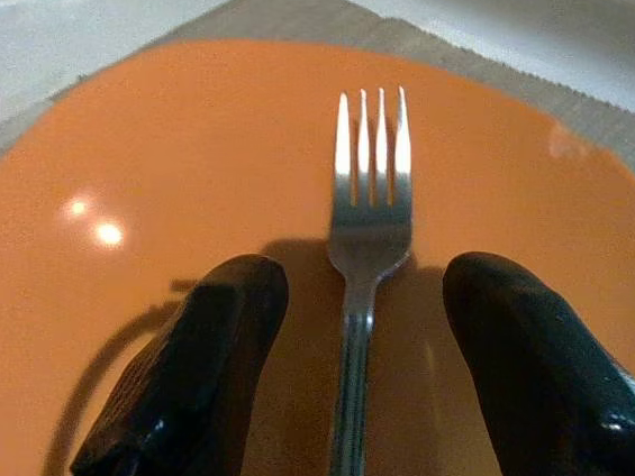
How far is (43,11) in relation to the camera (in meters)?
0.300

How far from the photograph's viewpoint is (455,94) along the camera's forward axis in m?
0.145

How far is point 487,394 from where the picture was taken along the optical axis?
8.5 centimetres

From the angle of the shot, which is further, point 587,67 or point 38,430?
point 587,67

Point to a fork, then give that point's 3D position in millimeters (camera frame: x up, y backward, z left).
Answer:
[366, 245], at (-2, -125, -14)

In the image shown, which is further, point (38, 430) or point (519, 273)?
point (38, 430)

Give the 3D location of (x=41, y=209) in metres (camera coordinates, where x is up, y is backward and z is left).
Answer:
(0.010, -0.162, 0.097)

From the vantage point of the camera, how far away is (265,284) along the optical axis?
9.6cm

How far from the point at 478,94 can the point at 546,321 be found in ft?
0.313

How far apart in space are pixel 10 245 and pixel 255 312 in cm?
11.9

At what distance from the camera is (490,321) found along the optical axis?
82 millimetres

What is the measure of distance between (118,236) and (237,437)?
9.9 cm

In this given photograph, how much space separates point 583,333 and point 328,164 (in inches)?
3.76

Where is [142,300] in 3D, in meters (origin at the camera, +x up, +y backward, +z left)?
(-0.019, -0.140, 0.053)

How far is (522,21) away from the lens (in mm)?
180

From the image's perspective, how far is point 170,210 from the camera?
155 mm

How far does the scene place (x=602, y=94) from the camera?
6.44 inches

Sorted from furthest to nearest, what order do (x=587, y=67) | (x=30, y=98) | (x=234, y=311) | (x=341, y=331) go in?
1. (x=30, y=98)
2. (x=587, y=67)
3. (x=341, y=331)
4. (x=234, y=311)
